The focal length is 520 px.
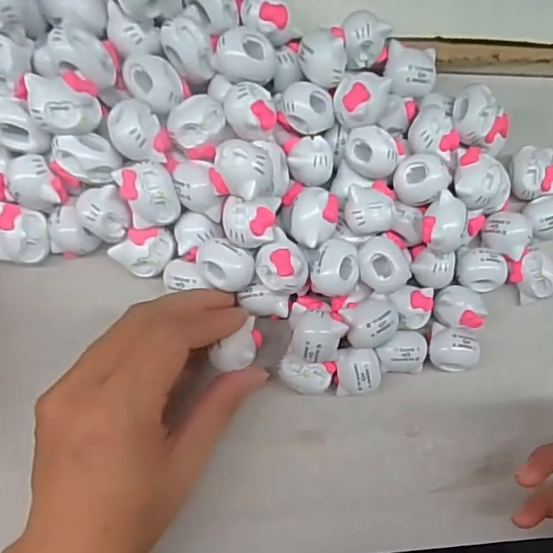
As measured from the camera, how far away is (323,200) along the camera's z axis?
0.24 metres

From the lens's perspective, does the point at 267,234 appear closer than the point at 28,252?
Yes

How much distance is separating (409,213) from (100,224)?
0.14 metres

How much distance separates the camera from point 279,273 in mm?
232

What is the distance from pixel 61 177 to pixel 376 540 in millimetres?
216

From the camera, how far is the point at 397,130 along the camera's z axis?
0.26 m

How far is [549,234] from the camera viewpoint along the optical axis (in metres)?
0.25

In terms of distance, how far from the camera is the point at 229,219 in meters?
0.24

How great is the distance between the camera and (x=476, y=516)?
9.14 inches

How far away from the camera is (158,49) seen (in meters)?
0.27

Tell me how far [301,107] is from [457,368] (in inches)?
5.48

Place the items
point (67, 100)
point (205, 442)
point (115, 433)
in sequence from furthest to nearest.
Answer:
1. point (67, 100)
2. point (205, 442)
3. point (115, 433)

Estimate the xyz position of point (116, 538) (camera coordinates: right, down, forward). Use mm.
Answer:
(-58, 98, 194)

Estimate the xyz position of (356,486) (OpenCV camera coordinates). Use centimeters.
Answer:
(3.9, 10.5, 24.3)

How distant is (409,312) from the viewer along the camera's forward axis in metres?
0.24

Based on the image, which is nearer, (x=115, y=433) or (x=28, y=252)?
(x=115, y=433)

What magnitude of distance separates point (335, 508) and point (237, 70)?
202mm

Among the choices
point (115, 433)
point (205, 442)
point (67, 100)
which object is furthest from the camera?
point (67, 100)

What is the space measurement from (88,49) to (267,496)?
0.668 ft

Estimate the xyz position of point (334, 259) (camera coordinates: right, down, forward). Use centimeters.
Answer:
(2.7, -0.6, 23.3)

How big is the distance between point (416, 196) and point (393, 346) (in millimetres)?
70

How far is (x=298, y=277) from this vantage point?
23.4 centimetres
